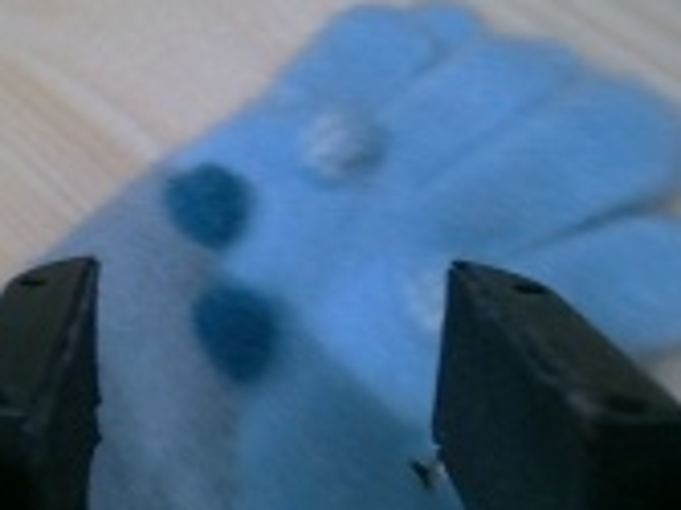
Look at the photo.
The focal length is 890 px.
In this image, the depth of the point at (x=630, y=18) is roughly 0.173 m.
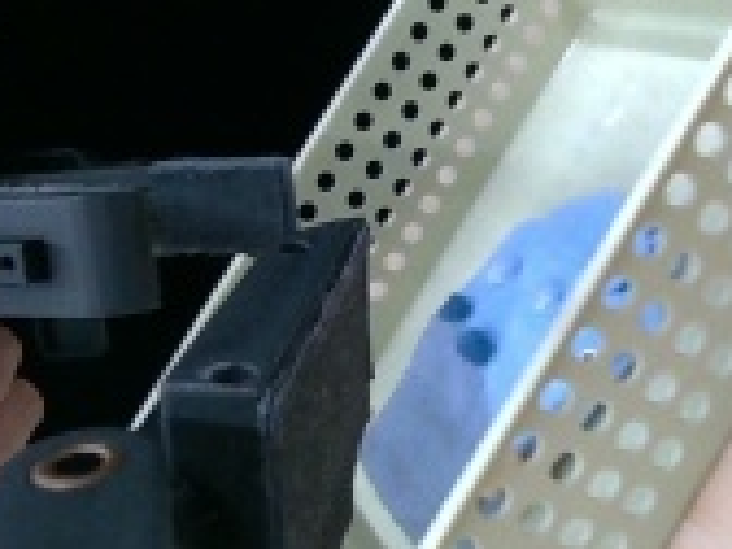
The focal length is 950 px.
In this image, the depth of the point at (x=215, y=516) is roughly 0.073 m.
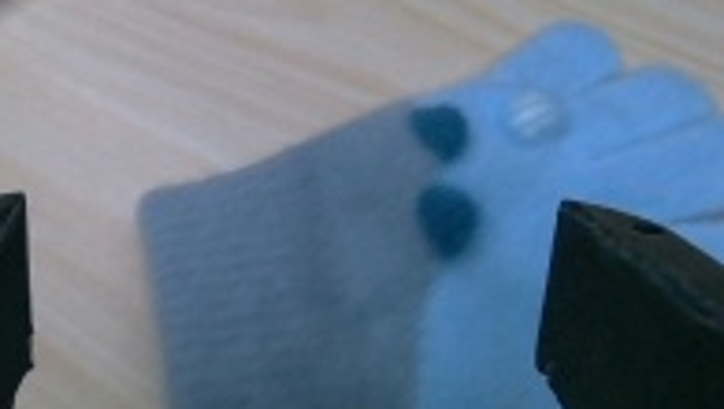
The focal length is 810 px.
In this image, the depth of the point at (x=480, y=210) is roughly 0.165 m.
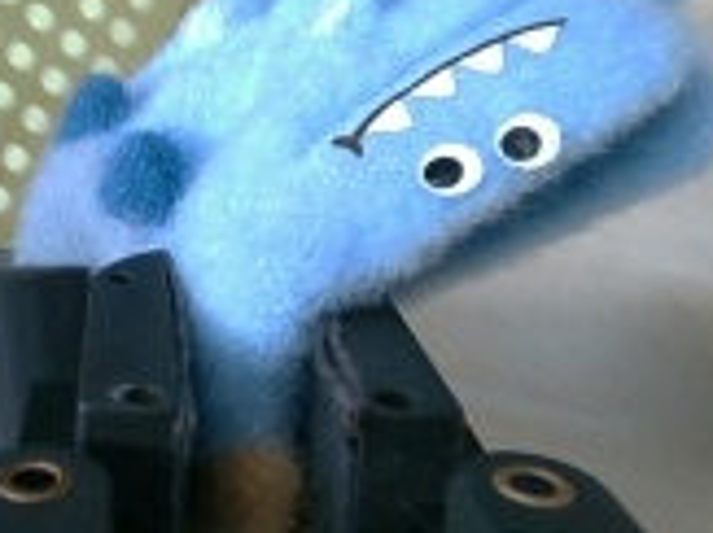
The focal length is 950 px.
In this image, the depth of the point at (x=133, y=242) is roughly 0.100 m.
